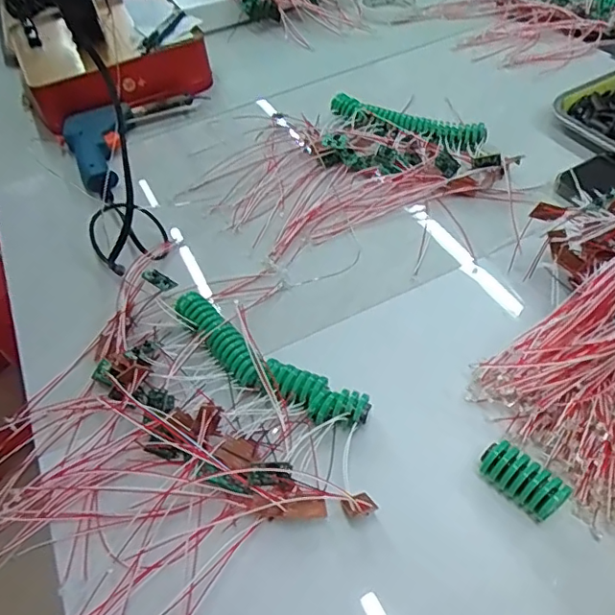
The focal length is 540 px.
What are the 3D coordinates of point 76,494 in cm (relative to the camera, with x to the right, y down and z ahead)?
(-16.5, 13.3, 38.7)

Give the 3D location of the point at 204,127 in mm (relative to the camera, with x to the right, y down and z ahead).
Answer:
(-129, -226, 694)

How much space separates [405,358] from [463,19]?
0.618m

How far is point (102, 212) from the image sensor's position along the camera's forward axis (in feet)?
1.849

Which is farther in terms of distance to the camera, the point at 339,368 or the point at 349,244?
the point at 349,244

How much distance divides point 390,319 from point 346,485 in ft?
0.529

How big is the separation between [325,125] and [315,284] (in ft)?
0.779

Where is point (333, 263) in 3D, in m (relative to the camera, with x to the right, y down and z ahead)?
(0.025, -0.042, 0.518)

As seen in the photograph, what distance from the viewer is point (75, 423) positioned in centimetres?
43.7

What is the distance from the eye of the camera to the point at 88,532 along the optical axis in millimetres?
375

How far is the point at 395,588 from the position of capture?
338 millimetres

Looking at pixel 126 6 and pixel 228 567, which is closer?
pixel 228 567

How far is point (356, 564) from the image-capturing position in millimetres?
345

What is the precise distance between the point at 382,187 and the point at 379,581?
0.380 m

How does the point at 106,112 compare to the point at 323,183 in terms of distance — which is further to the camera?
the point at 106,112

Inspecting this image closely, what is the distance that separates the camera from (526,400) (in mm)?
385

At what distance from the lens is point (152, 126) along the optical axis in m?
0.707

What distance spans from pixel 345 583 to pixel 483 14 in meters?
0.808

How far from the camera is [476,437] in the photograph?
0.392m

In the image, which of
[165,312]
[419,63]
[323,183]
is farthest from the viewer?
[419,63]

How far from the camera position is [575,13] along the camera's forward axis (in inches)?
29.72

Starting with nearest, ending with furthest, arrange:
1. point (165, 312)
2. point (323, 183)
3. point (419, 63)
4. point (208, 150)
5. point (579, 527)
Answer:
point (579, 527) < point (165, 312) < point (323, 183) < point (208, 150) < point (419, 63)

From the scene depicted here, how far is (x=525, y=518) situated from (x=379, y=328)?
0.606 feet
